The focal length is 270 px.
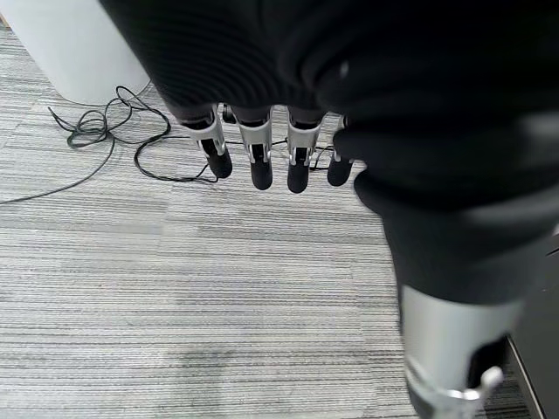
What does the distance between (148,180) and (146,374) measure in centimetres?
44.5

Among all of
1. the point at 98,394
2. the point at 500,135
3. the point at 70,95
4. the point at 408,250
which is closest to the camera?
the point at 500,135

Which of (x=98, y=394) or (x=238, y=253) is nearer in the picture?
(x=98, y=394)

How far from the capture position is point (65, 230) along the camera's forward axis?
612 mm

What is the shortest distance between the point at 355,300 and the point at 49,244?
66.9cm

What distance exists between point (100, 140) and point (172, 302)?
52.2 cm

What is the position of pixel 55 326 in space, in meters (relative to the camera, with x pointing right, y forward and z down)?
(-0.423, 0.507, 0.185)

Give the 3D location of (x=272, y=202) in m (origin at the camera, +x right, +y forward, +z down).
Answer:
(-0.032, 0.709, -0.059)

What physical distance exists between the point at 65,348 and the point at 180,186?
401 mm

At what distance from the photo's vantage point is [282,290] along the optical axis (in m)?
0.579

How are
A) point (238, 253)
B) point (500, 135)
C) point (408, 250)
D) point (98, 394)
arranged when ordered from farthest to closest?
point (238, 253) → point (98, 394) → point (408, 250) → point (500, 135)

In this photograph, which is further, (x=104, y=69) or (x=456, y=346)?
(x=104, y=69)

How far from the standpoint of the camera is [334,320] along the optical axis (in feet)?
1.834

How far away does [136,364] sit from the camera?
0.488m

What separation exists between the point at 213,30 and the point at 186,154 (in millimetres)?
768

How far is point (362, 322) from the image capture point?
56.7 centimetres

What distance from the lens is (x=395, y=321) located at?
0.583m

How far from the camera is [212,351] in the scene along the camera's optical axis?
503 mm

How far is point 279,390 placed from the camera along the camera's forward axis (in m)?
0.479

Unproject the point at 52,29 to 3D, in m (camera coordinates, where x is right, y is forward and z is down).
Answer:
(-0.526, 0.613, -0.446)

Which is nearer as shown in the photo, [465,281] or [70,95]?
[465,281]

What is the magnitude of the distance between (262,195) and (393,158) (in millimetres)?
670

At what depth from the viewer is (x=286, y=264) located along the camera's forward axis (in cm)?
61.4
